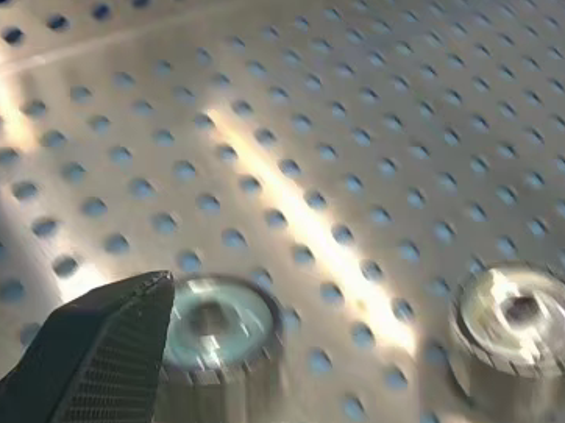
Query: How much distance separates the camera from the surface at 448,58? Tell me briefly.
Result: About 11.0 inches.
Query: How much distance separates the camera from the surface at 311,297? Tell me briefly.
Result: About 7.8 inches.
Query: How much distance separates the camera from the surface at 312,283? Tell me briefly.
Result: About 7.9 inches.
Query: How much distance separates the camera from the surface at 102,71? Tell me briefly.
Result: About 9.5 inches.
